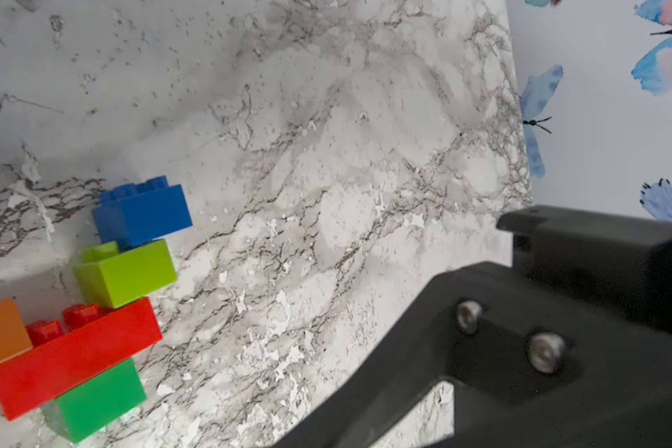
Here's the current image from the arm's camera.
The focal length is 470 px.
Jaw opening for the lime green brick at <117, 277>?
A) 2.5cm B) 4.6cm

A)

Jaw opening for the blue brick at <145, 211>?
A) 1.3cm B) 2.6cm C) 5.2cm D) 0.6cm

B)

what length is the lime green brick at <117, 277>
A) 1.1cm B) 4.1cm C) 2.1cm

B)

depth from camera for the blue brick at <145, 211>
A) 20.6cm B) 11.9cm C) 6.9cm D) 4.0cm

A)

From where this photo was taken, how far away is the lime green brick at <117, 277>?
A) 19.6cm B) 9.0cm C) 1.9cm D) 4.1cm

A)

